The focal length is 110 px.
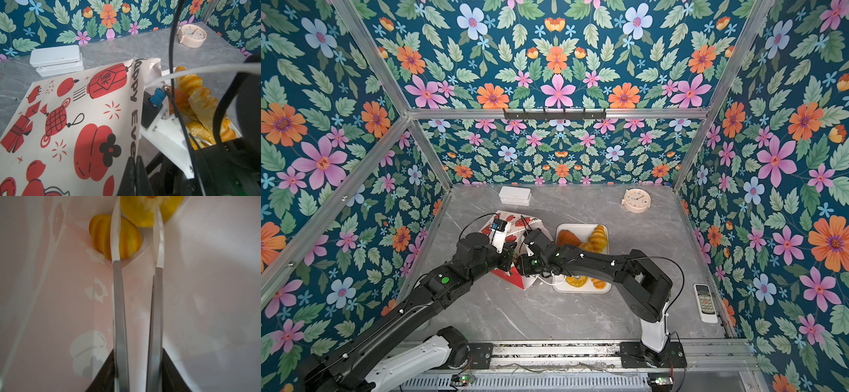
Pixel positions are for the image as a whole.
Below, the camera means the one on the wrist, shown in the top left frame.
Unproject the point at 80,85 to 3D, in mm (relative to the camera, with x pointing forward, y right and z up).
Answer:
(195, -83, 19)

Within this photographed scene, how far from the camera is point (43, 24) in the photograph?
417 mm

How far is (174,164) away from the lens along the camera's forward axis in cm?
11.3

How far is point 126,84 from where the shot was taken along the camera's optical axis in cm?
14.8

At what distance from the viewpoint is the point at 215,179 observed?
0.094 meters

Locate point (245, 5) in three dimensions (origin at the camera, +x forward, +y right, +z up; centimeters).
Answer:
(51.5, 54.7, 41.1)

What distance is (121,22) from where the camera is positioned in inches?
20.38

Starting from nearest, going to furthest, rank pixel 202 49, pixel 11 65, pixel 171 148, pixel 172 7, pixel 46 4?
1. pixel 171 148
2. pixel 46 4
3. pixel 11 65
4. pixel 202 49
5. pixel 172 7

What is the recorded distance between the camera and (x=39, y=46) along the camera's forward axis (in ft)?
1.510

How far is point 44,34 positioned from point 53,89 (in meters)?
0.344

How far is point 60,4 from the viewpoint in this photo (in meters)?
0.398

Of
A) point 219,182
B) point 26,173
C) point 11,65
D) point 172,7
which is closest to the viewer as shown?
point 219,182

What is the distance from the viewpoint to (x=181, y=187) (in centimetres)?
9.8

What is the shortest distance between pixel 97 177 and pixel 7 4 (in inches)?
20.62

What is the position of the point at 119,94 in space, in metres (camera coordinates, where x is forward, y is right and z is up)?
(0.148, -0.014, 0.004)

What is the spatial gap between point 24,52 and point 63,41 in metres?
0.143

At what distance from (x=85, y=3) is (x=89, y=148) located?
1.602 ft

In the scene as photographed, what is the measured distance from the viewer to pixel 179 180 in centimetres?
10.4

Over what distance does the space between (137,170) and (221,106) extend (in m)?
0.074

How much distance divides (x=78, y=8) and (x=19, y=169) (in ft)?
1.557

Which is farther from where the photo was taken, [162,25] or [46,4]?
[162,25]

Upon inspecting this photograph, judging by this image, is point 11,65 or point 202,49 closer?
point 11,65

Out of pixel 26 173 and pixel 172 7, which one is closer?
pixel 26 173
